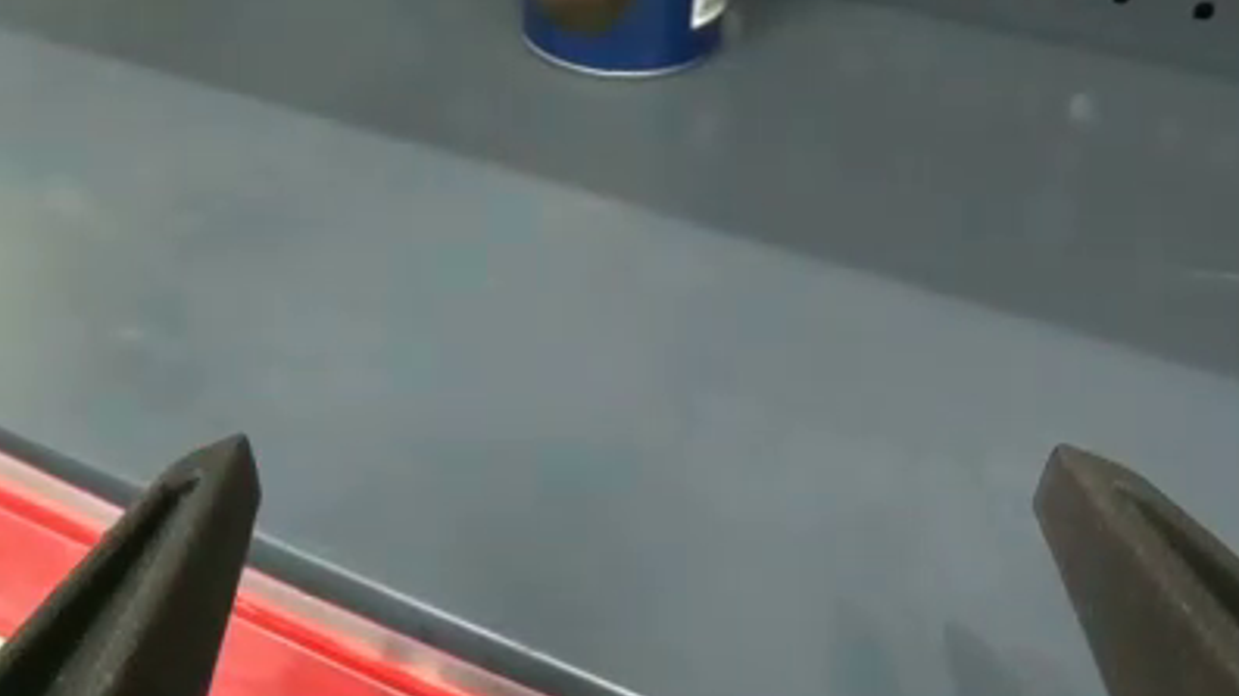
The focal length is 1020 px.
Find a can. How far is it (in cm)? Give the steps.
Location: (625, 1)
Edge pixels: (525, 10), (725, 10)
Apparent size = 725 - 525 = 200 px
True size ≈ 6.9 cm
Distance from the camera = focal length * true size / apparent size = 1020 * 6.9 / 200 = 35.2 cm
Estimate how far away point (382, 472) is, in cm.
22.7
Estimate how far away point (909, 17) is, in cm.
37.3
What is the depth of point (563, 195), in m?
0.295
